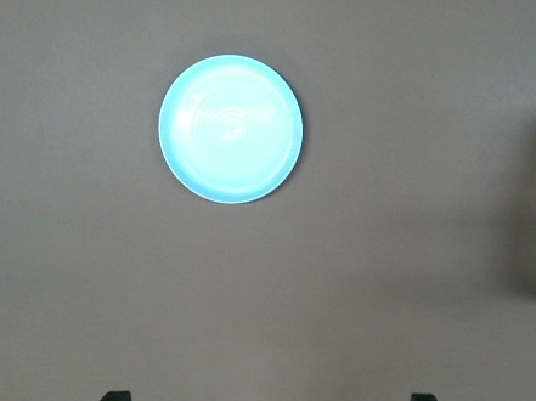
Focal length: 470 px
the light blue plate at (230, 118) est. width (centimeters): 18.2
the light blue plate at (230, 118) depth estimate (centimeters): 60.1
